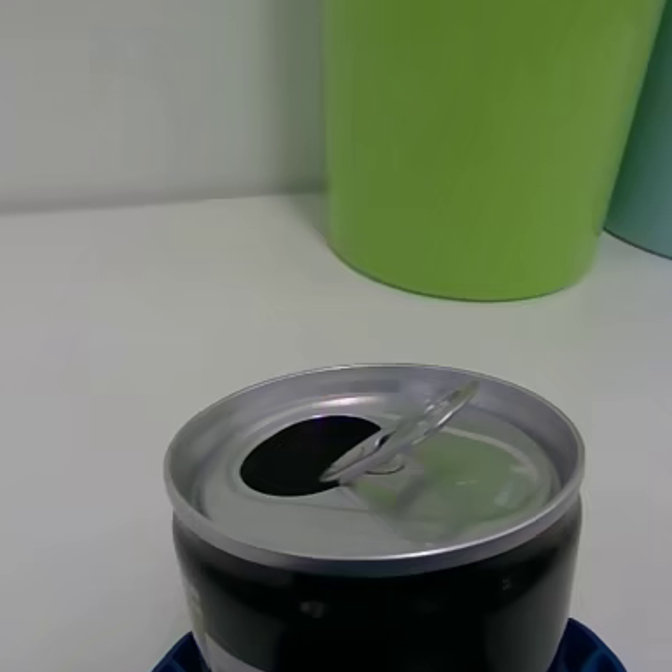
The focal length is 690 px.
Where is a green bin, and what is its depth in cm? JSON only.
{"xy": [493, 48], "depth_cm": 26.5}
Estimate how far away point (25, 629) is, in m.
0.182
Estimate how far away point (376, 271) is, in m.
0.341
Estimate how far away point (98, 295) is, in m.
0.318
